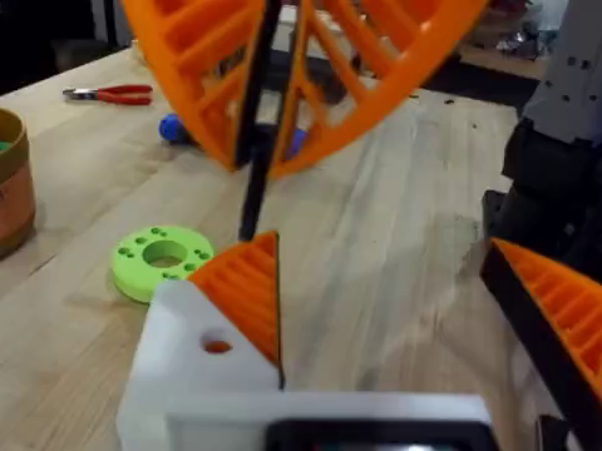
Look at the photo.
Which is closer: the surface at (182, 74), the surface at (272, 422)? The surface at (272, 422)
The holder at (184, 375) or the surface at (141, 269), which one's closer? The holder at (184, 375)
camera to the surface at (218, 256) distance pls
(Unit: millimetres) ~141 mm
